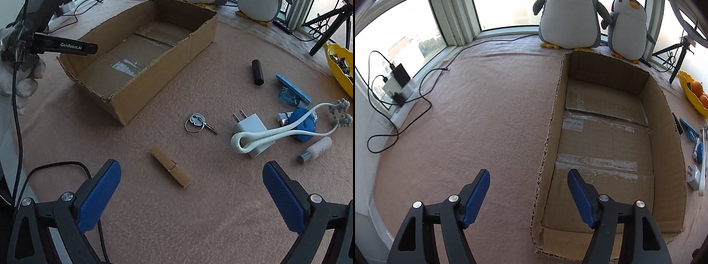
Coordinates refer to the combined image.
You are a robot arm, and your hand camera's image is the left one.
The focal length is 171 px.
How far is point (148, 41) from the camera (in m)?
0.317
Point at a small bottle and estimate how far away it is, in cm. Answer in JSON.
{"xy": [317, 148], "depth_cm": 18.9}
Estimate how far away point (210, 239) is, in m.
0.147
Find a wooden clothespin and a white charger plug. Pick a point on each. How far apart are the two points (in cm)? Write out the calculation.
Wooden clothespin: at (170, 170), depth ≈ 18.2 cm
White charger plug: at (255, 126), depth ≈ 20.2 cm
Offset in the image plane ≈ 11.3 cm
Depth offset = 20.2 - 18.2 = 2.0 cm
Total distance = sqrt(offset in the image plane^2 + depth offset^2) = sqrt(11.3^2 + 2.0^2) = 11.5 cm
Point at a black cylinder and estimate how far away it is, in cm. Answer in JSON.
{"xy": [258, 72], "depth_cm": 26.8}
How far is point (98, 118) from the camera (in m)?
0.224
